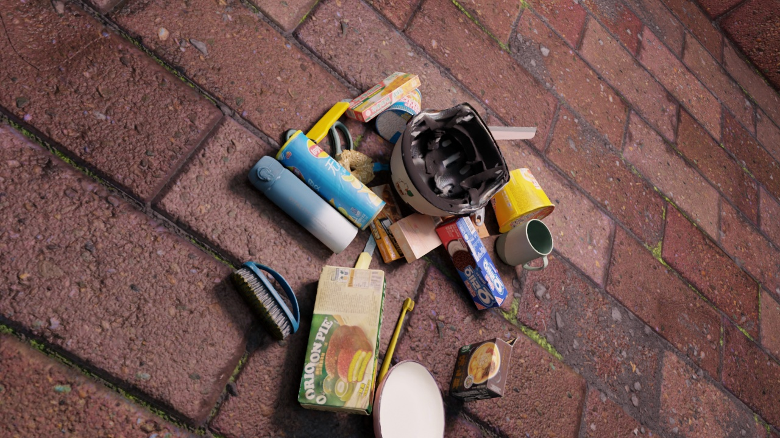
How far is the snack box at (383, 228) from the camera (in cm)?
112.9
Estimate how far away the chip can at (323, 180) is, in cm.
103.7
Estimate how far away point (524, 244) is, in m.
1.23
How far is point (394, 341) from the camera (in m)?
1.05
